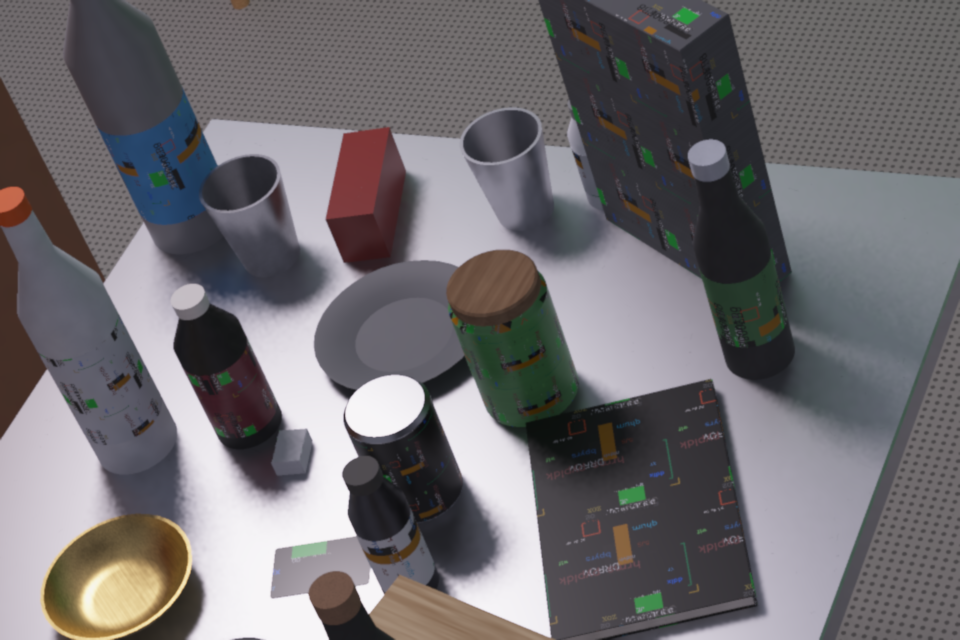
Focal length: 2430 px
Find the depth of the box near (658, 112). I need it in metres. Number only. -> 2.00
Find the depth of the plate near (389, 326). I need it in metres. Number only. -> 2.19
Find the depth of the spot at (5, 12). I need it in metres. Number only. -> 3.95
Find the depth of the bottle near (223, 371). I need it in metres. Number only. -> 2.07
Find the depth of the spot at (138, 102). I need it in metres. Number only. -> 2.22
